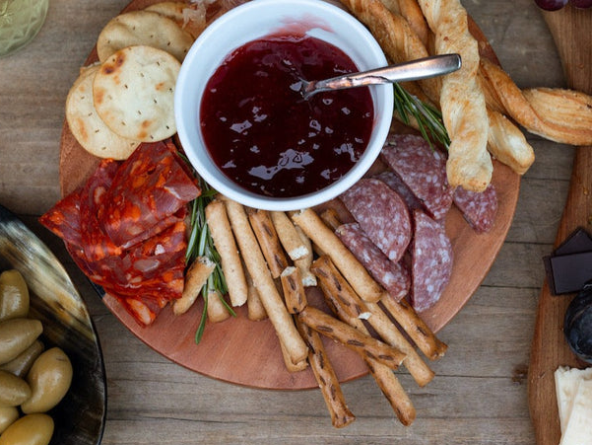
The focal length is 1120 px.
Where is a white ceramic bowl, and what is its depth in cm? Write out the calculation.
Position in the image: (256, 29)
Endpoints: (183, 145), (364, 27)
Apparent size = sqrt((364 - 183)^2 + (145 - 27)^2) = 216 px
Physical size ≈ 11.4 cm
Depth = focal length * physical size / apparent size = 1120 * 11.4 / 216 = 59.1 cm
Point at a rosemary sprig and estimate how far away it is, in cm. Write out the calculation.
Position in the image: (204, 250)
Endpoints: (198, 177), (198, 342)
Apparent size = 342 - 177 = 165 px
Physical size ≈ 9.3 cm
Depth = focal length * physical size / apparent size = 1120 * 9.3 / 165 = 63.1 cm
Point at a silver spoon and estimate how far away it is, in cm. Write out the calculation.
Position in the image: (383, 75)
Endpoints: (293, 89), (460, 61)
Apparent size = sqrt((460 - 293)^2 + (89 - 61)^2) = 169 px
Physical size ≈ 8.5 cm
Depth = focal length * physical size / apparent size = 1120 * 8.5 / 169 = 56.3 cm
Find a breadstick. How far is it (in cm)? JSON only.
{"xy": [462, 80], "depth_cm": 60.1}
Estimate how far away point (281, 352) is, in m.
0.627
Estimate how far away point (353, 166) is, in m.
0.582
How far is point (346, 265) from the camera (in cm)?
61.9
